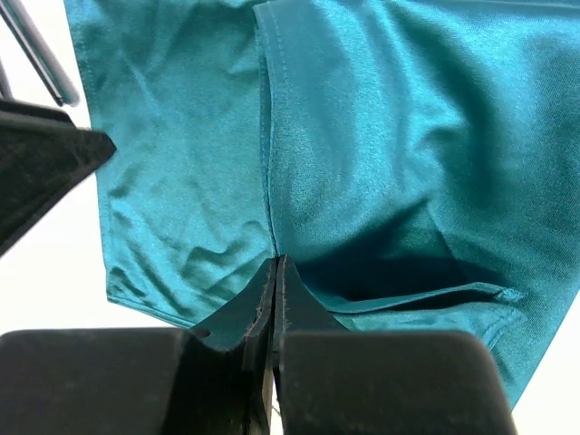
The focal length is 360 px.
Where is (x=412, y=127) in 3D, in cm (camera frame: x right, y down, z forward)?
(6.0, -4.6, 17.7)

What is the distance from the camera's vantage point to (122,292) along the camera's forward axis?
0.292 meters

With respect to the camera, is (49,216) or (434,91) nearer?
(434,91)

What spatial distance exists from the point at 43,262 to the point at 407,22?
33.9 centimetres

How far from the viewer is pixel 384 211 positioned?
189 millimetres

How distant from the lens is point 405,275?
0.207 m

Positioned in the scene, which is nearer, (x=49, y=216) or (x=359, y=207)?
(x=359, y=207)

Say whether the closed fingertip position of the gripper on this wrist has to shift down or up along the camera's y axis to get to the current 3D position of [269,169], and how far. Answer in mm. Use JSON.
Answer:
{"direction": "up", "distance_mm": 45}

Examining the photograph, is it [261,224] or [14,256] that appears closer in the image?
[261,224]

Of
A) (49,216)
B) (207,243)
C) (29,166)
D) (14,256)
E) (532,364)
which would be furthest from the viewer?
(14,256)

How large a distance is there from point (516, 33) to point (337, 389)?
0.177m

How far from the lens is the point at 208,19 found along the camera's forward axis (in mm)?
192

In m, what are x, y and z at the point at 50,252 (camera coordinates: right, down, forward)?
(-0.210, 0.028, 0.308)

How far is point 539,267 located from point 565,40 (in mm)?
106

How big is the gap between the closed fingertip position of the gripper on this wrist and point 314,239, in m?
0.049

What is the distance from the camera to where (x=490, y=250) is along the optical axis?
18.8 centimetres

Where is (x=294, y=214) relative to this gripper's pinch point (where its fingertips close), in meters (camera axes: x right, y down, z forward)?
(0.007, -0.022, 0.040)

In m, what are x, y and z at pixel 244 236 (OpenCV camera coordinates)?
(-0.031, 0.011, 0.238)

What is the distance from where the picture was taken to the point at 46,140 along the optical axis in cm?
14.2

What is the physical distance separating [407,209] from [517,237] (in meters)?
0.056

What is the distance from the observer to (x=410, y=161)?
0.182 metres

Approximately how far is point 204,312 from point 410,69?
21.4 centimetres

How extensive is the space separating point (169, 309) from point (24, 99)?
18.8 centimetres

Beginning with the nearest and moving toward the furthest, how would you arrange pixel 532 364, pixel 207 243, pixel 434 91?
pixel 434 91 < pixel 532 364 < pixel 207 243

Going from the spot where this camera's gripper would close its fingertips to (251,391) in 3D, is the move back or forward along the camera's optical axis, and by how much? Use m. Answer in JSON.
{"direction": "back", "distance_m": 0.090}

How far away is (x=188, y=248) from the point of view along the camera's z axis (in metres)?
0.257

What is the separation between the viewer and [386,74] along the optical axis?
0.558 ft
